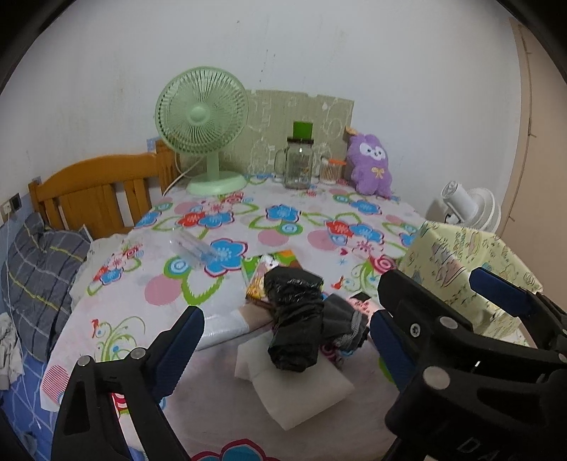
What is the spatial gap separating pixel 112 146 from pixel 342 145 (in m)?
0.815

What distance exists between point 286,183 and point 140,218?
55.9 cm

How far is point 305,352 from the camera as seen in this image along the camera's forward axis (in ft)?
0.495

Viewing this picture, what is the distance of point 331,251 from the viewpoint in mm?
349

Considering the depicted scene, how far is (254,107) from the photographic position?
0.560 m

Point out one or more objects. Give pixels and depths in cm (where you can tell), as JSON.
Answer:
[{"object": "flowered tablecloth", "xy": [220, 302], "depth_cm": 24.8}, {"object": "black plastic roll", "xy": [296, 318], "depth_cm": 17.7}, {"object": "small swab jar", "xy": [331, 169], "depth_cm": 61.1}, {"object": "green fan", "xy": [202, 124], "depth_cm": 38.2}, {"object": "wooden headboard", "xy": [95, 187]}, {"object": "yellow fabric box", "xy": [460, 255]}]

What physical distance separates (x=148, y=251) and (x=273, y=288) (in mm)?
250

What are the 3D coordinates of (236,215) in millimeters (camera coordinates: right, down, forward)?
(-100, -66, 433)

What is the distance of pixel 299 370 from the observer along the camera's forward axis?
0.486 ft

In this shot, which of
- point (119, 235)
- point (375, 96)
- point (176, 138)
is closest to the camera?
point (176, 138)

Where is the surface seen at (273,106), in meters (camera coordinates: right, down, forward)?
(-0.039, -0.431, 0.563)

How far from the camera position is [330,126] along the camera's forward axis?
613 mm

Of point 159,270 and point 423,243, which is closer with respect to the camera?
point 423,243

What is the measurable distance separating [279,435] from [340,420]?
53 millimetres

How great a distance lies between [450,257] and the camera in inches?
7.25

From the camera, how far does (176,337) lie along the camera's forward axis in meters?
0.077

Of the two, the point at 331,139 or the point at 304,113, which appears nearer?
the point at 304,113

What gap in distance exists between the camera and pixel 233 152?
2.080 ft
